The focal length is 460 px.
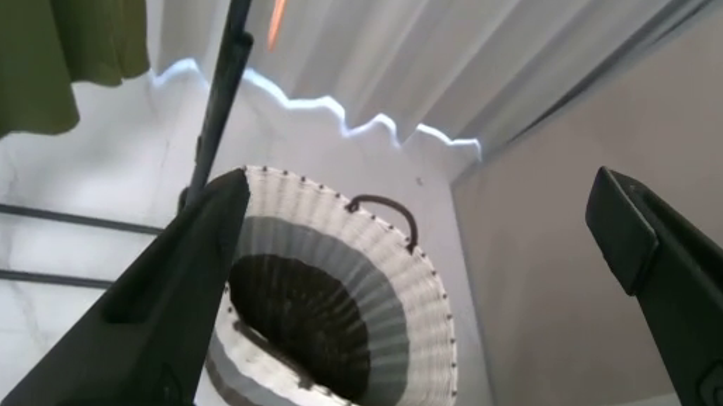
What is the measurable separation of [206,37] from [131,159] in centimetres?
38.3

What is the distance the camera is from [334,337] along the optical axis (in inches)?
43.95

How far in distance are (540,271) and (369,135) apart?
0.73 meters

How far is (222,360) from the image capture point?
0.82m

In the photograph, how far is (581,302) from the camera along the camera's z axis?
1.11 m

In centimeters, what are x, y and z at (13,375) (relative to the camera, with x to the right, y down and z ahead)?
(-66.0, 32.9, 89.6)

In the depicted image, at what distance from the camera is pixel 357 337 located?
42.19 inches

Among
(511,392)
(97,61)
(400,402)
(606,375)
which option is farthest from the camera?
(511,392)

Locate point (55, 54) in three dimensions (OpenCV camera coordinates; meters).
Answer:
(-0.407, -0.199, 0.619)

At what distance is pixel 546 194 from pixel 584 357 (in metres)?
0.45

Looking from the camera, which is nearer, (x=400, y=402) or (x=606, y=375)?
(x=400, y=402)

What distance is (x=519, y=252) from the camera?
1.33 meters

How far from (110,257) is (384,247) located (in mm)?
632

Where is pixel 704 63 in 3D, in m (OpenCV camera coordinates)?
(0.780, -0.317, 0.977)

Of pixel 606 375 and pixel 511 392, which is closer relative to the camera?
pixel 606 375

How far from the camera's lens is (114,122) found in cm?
120.2

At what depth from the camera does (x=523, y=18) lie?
1211 mm

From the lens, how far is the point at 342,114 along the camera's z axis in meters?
1.57

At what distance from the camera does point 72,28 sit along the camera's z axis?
2.131 ft

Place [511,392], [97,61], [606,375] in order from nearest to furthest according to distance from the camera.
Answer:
1. [97,61]
2. [606,375]
3. [511,392]

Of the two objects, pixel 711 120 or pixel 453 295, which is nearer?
pixel 711 120

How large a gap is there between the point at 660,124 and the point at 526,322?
0.62 m

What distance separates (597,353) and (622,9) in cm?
90.9
